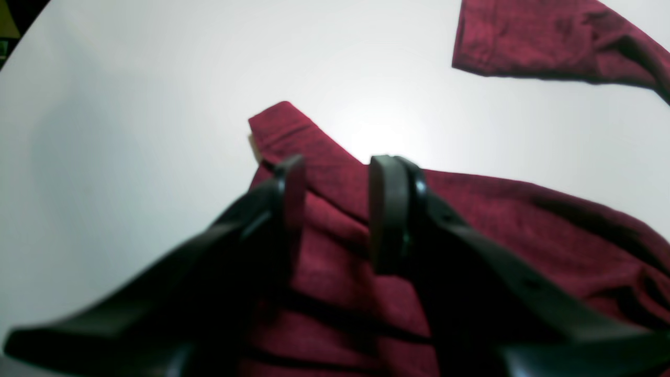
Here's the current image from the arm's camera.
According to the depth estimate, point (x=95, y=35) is 21.5 cm from the camera.
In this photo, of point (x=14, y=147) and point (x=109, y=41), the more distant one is point (x=109, y=41).
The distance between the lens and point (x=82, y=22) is 22.1 cm.
